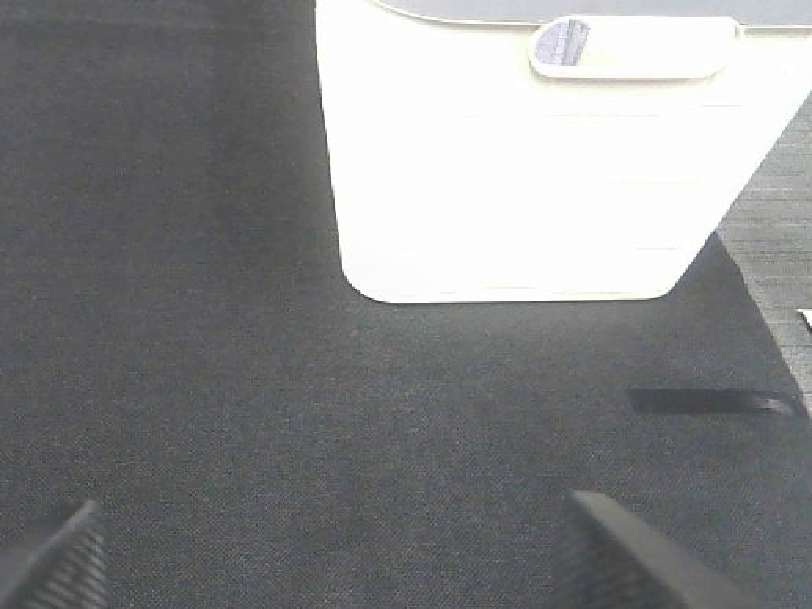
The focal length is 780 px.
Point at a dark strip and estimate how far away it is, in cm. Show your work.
Location: (704, 401)
Endpoints: (630, 400), (801, 403)
Apparent size = sqrt((801 - 630)^2 + (403 - 400)^2) = 171 px
Actual size: about 9.5 cm
Depth = focal length * actual size / apparent size = 780 * 9.5 / 171 = 43.3 cm
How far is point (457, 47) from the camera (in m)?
0.326
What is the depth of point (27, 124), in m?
0.567
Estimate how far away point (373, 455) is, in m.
0.402
